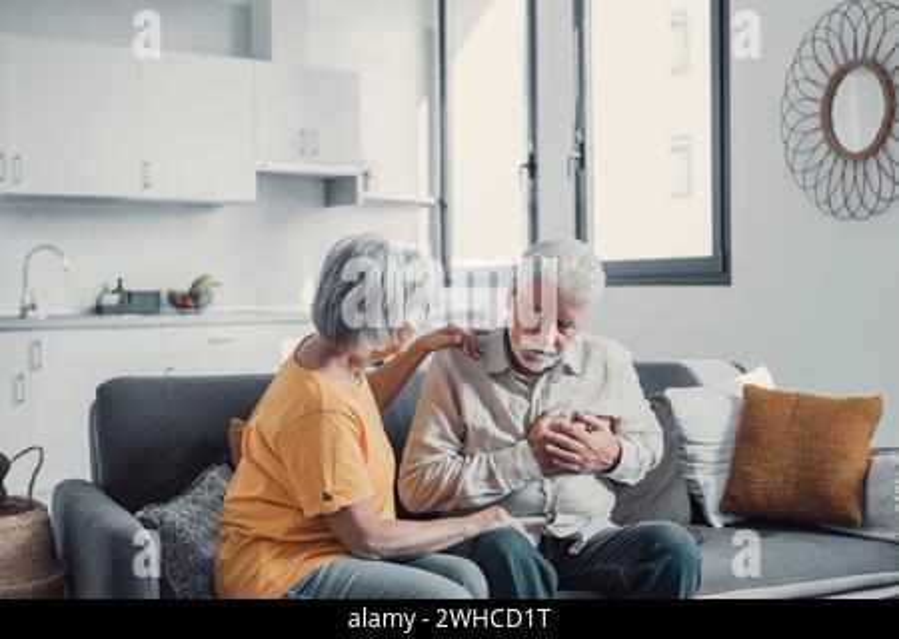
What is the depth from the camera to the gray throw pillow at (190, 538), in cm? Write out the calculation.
Edges: (212, 464), (191, 598)
True size across the view ≈ 27.3 cm
Size in the image = √((212 - 191)² + (598 - 464)²) = 136 px
Focal length ≈ 1160 px
Depth = focal length × true size / size in the image = 1160 × 27.3 / 136 = 232.9 cm
